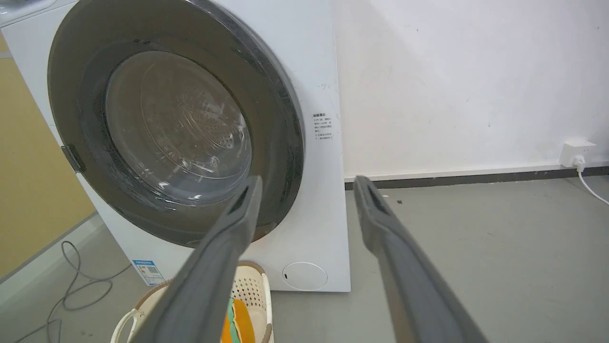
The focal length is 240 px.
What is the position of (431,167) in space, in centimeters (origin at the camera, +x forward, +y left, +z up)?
(94.8, -52.6, 0.6)

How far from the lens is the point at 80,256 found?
0.91m

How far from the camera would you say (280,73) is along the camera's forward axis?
0.33m

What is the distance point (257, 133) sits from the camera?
38.3 cm

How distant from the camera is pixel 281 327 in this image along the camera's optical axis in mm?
564

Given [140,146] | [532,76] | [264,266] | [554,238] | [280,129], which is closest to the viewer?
[280,129]

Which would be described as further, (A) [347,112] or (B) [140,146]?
(A) [347,112]

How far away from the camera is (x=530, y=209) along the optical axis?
0.78m

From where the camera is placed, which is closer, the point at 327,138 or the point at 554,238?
the point at 327,138

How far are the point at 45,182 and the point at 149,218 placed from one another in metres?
0.77

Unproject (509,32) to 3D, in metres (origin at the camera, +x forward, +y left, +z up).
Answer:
(0.700, -0.656, 0.435)

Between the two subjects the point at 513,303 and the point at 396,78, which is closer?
the point at 513,303

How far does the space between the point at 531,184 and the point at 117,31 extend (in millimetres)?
1347

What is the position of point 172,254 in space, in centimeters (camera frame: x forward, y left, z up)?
(59.7, 33.9, -22.1)

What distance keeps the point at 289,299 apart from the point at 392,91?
75.3 centimetres

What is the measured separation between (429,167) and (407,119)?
0.759 feet

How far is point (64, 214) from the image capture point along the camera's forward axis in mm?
928

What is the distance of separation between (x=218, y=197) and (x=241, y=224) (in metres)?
0.45

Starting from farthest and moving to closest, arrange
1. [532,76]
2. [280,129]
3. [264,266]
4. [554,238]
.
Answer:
[532,76] > [554,238] > [264,266] > [280,129]

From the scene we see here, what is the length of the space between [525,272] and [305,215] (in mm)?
619

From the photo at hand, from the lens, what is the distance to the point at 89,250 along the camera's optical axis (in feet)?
3.09

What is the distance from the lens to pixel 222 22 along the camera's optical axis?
0.971 feet

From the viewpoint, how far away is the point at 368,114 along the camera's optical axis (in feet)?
2.87
